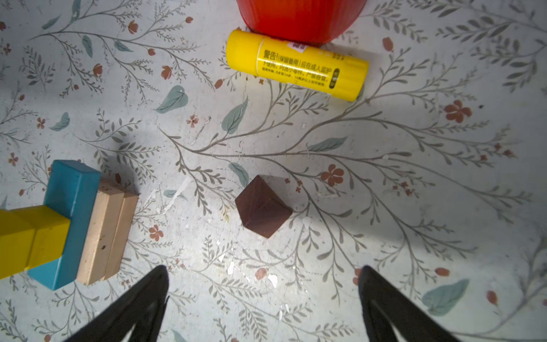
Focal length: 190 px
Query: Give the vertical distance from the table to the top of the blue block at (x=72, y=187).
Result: It reaches 4.4 centimeters.
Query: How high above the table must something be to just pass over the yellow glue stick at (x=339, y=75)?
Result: It reaches 2.6 centimeters.
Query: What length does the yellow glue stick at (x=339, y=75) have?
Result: I'd say 9.5 centimeters.
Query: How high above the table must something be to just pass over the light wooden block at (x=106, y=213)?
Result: It reaches 2.9 centimeters.
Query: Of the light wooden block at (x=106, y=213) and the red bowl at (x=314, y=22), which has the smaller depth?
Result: The red bowl is in front.
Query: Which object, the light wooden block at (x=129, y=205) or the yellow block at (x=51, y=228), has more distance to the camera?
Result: The light wooden block is farther.
